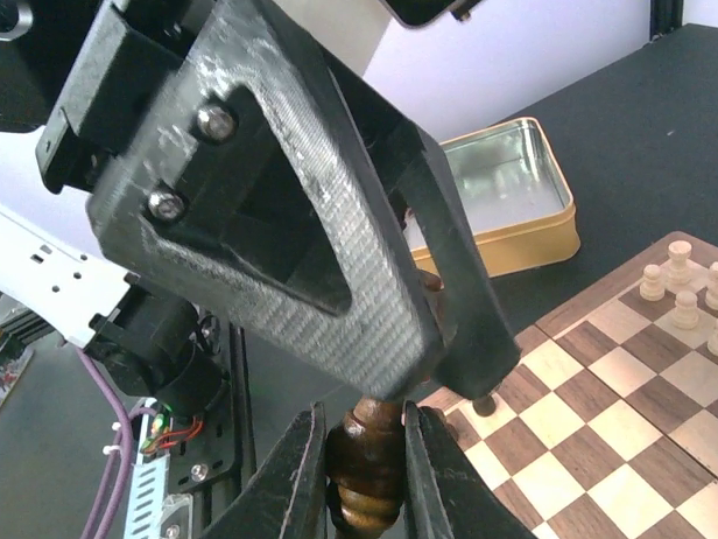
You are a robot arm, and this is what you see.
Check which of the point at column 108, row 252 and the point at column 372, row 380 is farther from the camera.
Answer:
Farther: the point at column 108, row 252
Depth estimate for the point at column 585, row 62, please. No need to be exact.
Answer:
Roughly 70 cm.
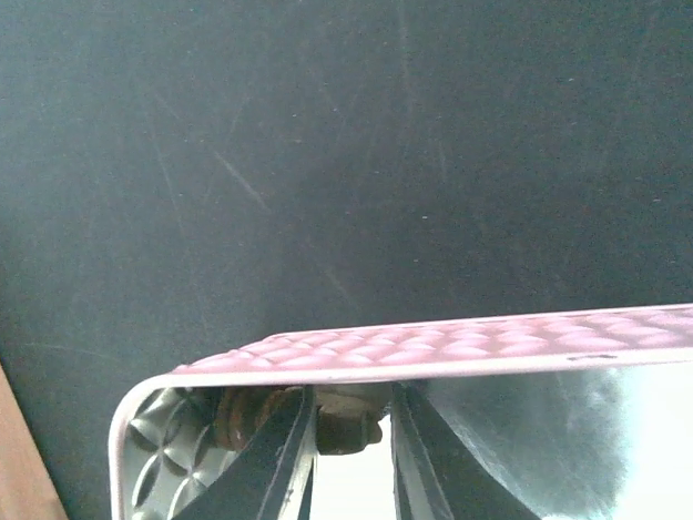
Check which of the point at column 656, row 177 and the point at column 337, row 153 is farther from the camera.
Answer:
Farther: the point at column 337, row 153
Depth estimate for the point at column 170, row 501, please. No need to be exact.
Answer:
Roughly 9 cm.
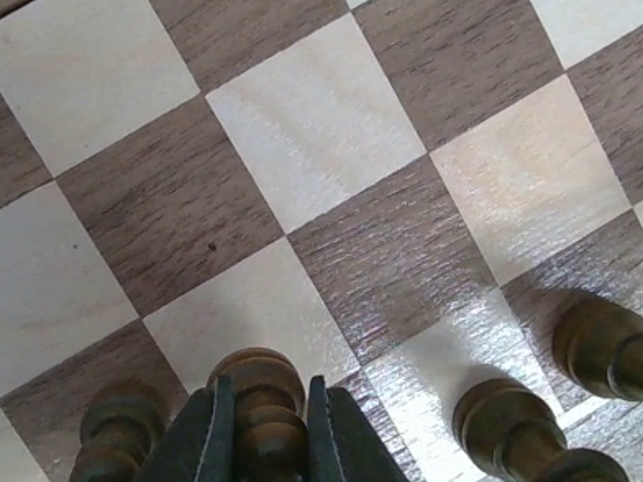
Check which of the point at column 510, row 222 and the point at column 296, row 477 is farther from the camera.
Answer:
Farther: the point at column 510, row 222
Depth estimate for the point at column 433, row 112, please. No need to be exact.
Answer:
Roughly 12 cm.
